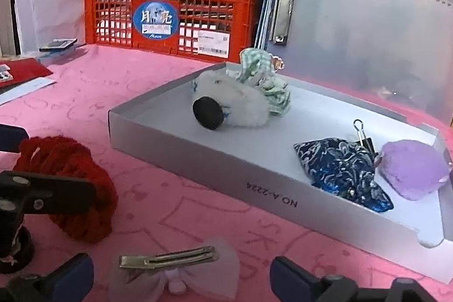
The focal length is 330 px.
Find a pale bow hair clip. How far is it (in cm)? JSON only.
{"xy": [138, 280], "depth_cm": 16.8}
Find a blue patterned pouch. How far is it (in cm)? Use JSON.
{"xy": [338, 165], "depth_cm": 23.0}
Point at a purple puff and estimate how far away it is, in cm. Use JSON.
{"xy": [416, 169], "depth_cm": 24.0}
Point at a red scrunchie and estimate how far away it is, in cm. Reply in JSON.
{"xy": [46, 156], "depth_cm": 19.3}
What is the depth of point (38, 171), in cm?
18.7
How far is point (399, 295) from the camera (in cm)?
7.1
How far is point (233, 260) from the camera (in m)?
0.179
